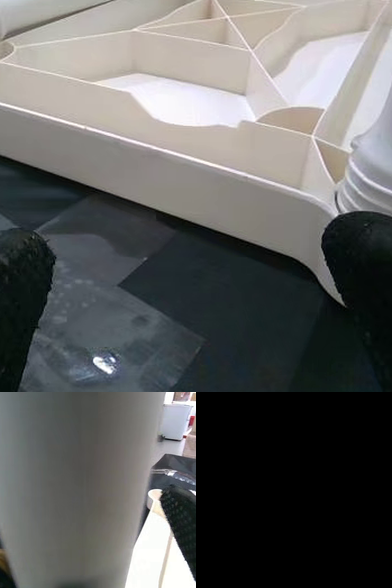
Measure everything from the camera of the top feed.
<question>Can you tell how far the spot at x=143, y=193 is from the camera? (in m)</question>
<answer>0.203m</answer>
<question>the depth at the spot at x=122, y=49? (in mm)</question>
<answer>324mm</answer>
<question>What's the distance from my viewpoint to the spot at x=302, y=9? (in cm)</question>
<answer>38.8cm</answer>
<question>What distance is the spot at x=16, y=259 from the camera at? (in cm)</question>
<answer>7.8cm</answer>
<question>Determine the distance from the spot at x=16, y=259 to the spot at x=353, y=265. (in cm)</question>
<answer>6.4cm</answer>
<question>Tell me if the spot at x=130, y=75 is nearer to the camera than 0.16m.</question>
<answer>no</answer>
